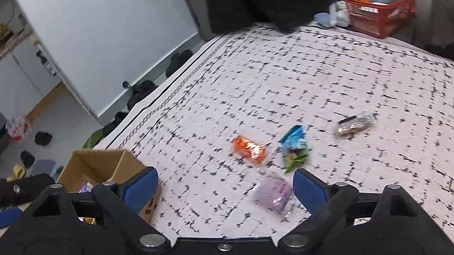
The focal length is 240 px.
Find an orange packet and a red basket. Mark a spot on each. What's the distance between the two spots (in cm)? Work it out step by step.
Orange packet: pixel (249, 150), depth ≈ 33.9 cm
Red basket: pixel (381, 10), depth ≈ 39.3 cm
Offset across the image ≈ 38.9 cm
Depth offset = 39.3 - 33.9 = 5.4 cm
Distance = sqrt(offset across the image^2 + depth offset^2) = sqrt(38.9^2 + 5.4^2) = 39.3 cm
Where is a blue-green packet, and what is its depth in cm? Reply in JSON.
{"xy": [294, 147], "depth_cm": 29.8}
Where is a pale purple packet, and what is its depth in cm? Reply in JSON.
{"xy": [273, 192], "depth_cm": 27.4}
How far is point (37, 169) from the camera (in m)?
1.309
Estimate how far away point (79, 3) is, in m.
1.061
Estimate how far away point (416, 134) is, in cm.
25.6
